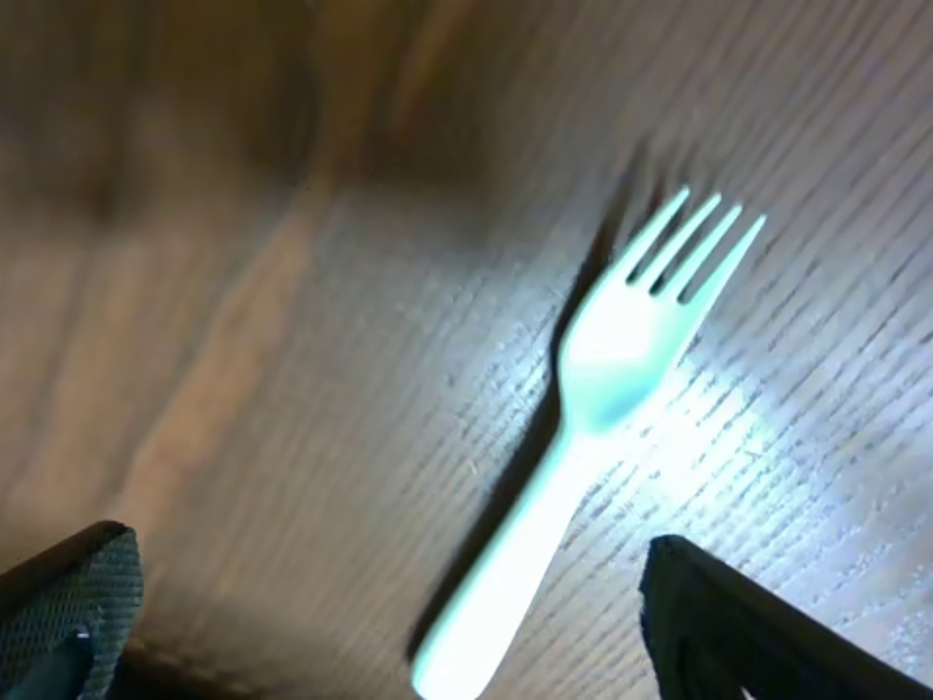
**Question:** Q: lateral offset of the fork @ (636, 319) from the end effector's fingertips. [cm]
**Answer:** 5.6 centimetres to the right

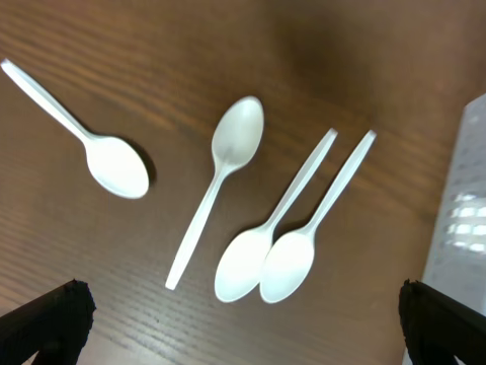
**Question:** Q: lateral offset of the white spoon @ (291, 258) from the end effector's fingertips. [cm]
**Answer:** 4.0 centimetres to the right

